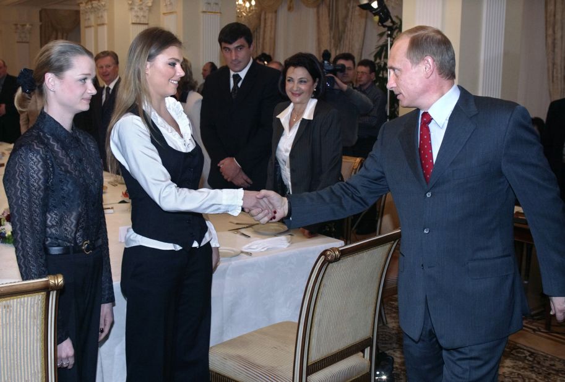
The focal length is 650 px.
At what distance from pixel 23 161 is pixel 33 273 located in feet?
1.11

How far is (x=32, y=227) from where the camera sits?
1.92 meters

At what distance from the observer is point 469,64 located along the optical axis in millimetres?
4926

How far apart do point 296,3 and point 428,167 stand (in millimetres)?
10590

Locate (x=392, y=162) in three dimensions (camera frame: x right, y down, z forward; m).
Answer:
(0.38, -0.10, 2.21)

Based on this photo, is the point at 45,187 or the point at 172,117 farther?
the point at 172,117

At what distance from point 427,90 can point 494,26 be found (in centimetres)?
324

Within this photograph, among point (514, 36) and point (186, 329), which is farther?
point (514, 36)

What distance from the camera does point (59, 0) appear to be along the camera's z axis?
14664mm

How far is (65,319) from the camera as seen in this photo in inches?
80.3

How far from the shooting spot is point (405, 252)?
216cm

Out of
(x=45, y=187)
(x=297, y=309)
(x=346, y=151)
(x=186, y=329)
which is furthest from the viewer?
(x=346, y=151)

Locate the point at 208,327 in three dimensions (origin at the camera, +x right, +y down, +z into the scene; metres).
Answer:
(-0.28, 0.53, 2.50)

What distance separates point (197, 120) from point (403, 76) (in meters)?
2.92

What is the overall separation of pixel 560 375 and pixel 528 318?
1.06 m

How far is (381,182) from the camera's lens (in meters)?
2.44

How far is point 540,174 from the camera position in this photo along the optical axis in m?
1.93

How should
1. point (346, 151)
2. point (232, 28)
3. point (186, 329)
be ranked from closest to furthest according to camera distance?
point (186, 329), point (232, 28), point (346, 151)

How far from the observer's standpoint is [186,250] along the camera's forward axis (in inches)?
90.6

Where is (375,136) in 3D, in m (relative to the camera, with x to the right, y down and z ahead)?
(0.95, -0.55, 6.62)

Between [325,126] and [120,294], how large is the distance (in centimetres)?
154

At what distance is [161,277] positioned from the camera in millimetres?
2260

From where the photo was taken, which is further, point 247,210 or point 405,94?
point 247,210
